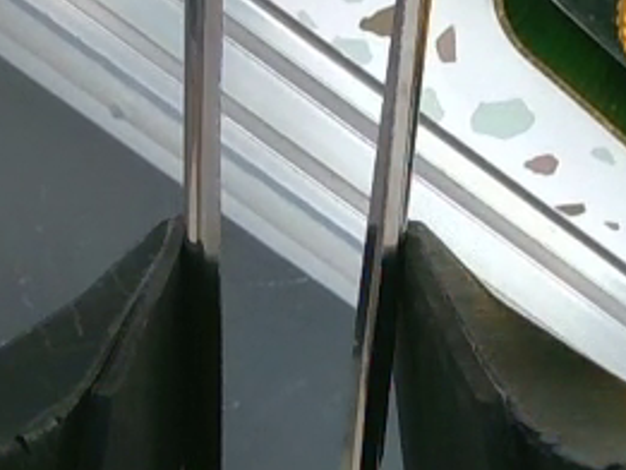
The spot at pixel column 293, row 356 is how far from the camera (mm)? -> The camera is 414 millimeters from the spot at pixel column 293, row 356.
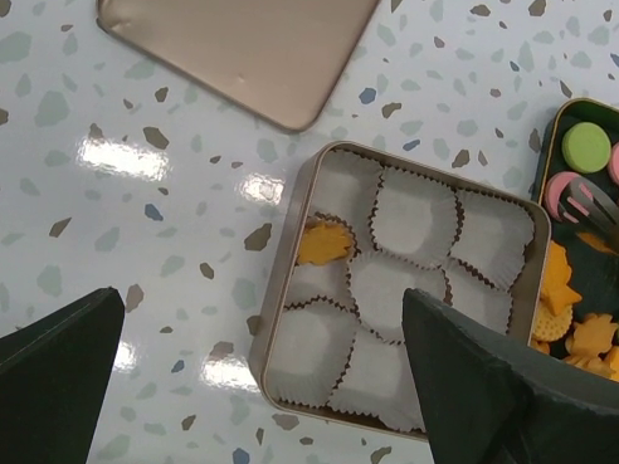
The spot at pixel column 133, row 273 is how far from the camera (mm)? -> The camera is 349 millimeters from the spot at pixel column 133, row 273.
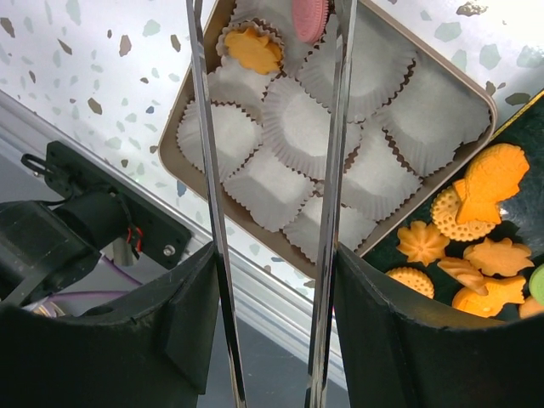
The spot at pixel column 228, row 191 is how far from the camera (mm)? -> The camera is 300 millimeters from the spot at pixel column 228, row 191.
